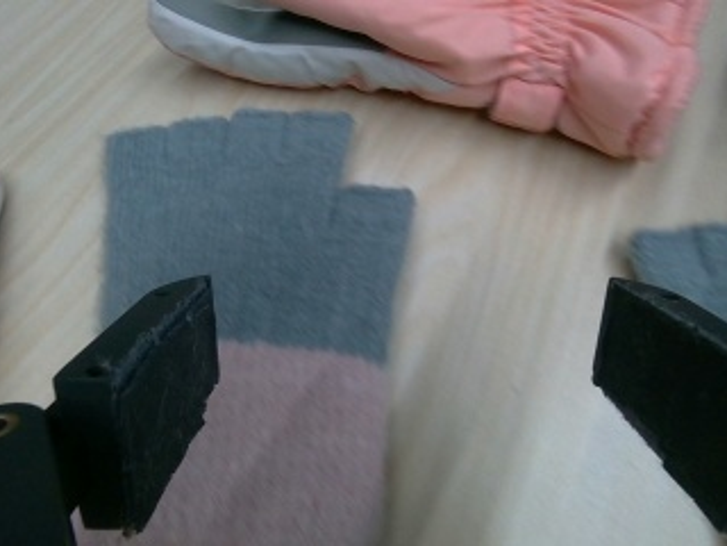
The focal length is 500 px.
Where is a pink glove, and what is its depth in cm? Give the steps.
Location: (575, 67)
Edges: (246, 78), (694, 78)
Size in the image = 694 − 246 = 448 px
Real size ≈ 16.0 cm
Distance = focal length × real size / size in the image = 500 × 16.0 / 448 = 17.9 cm
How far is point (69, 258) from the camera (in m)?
0.173
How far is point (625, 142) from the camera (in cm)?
16.9
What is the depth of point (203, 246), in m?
0.165
